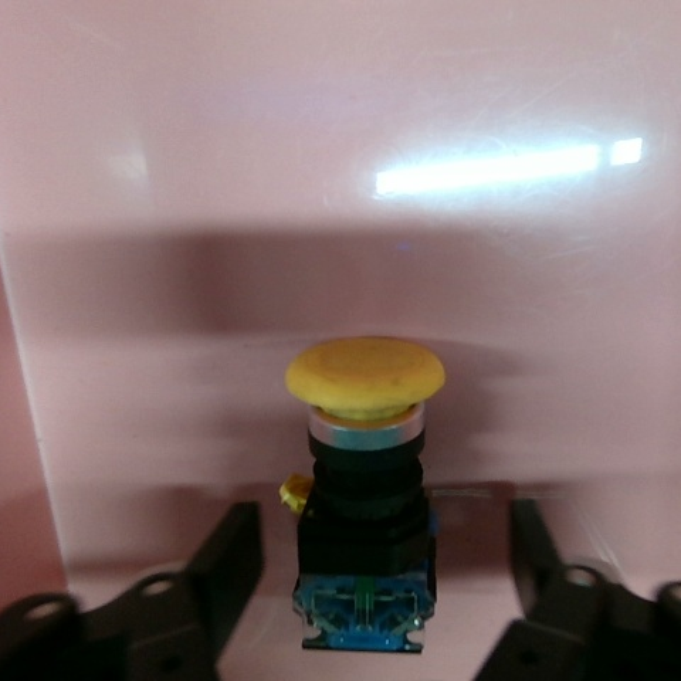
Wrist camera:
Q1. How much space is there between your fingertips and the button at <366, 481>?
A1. 33 mm

